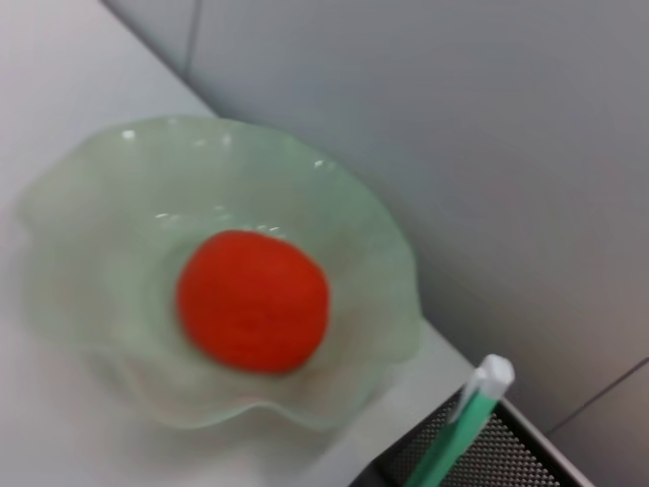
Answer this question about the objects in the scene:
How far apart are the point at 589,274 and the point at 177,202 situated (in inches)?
10.16

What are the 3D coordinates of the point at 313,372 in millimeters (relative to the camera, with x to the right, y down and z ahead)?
(-10, 74, 355)

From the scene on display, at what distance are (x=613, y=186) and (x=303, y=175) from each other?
18.7 cm

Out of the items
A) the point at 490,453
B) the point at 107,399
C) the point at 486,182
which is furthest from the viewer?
the point at 486,182

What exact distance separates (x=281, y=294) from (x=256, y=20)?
0.742 ft

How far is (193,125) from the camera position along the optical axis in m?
0.389

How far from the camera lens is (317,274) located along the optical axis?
1.105ft

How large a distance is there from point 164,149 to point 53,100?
123 millimetres

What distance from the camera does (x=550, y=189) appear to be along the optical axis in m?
0.359

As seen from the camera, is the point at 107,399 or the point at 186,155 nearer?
the point at 107,399

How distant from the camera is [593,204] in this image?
1.138 ft

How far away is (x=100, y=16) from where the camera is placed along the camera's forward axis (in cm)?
52.9

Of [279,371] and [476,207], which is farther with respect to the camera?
[476,207]

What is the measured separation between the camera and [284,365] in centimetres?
33.5

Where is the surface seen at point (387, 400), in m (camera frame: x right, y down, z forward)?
(0.034, 0.094, 0.373)

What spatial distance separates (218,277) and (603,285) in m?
0.225

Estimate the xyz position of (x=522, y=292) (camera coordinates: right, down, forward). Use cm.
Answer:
(12.6, 3.1, 40.6)

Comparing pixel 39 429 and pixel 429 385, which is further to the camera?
pixel 429 385

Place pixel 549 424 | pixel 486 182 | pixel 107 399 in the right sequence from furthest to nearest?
pixel 549 424 → pixel 486 182 → pixel 107 399

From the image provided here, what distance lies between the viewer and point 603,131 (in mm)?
322

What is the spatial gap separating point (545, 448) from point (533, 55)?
198 millimetres

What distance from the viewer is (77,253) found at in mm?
352

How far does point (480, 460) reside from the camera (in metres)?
0.277
